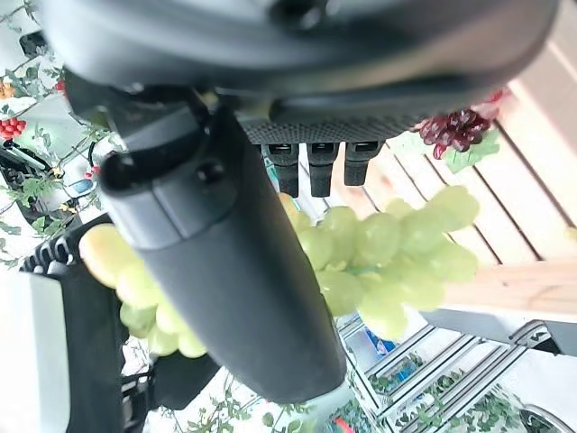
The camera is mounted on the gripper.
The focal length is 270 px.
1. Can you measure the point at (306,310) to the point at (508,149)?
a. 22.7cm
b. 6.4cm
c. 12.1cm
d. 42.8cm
d
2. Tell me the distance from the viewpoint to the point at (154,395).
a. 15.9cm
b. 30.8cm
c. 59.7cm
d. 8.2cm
a
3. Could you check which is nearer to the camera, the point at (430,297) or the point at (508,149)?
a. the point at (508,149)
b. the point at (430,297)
b
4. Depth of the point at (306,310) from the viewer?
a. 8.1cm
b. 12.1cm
a
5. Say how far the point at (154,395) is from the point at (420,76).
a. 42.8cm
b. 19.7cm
b
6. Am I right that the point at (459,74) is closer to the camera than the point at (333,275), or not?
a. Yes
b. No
a
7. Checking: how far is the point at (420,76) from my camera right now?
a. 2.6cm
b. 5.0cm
b
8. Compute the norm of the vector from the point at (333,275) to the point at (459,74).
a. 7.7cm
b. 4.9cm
a
